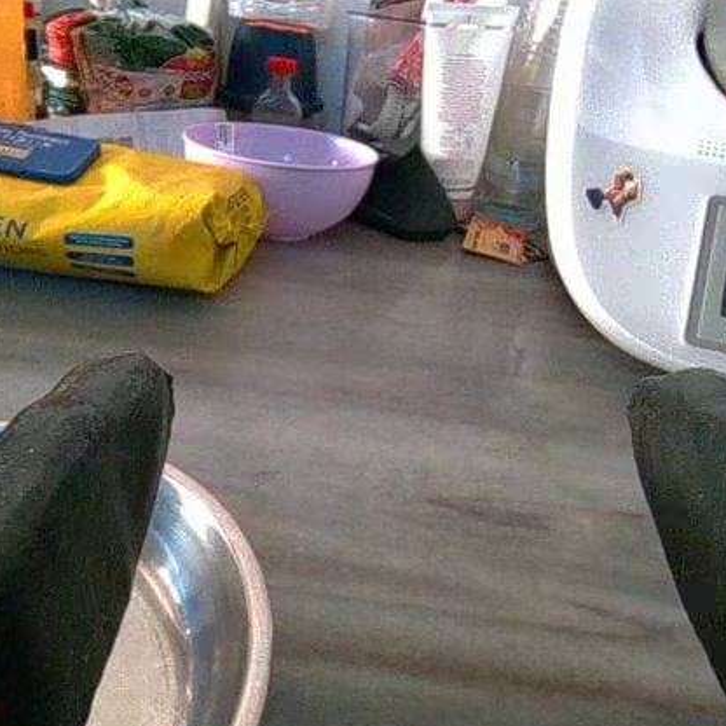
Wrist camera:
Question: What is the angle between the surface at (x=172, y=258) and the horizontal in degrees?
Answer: 89

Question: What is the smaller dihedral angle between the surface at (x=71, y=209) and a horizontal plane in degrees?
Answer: 22

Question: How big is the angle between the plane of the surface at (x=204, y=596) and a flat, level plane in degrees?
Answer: 54

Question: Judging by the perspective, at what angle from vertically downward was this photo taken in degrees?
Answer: 62

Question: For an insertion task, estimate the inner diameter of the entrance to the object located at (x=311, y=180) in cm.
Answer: 13

